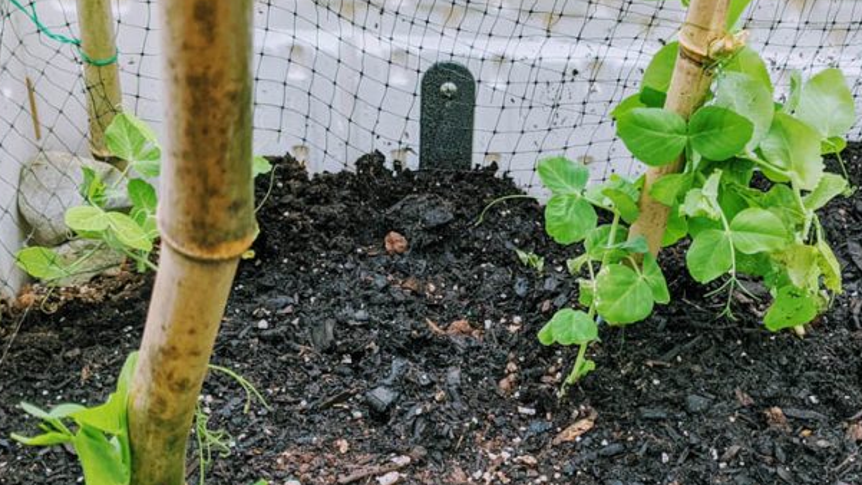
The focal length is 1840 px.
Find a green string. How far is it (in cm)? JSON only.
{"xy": [56, 36], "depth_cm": 107.8}
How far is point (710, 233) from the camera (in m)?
0.940
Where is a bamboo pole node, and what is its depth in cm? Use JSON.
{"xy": [211, 250], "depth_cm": 67.5}
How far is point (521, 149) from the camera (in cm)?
121.7
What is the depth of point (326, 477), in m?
0.959
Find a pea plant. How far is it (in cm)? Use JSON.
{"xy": [712, 190], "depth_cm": 92.7}
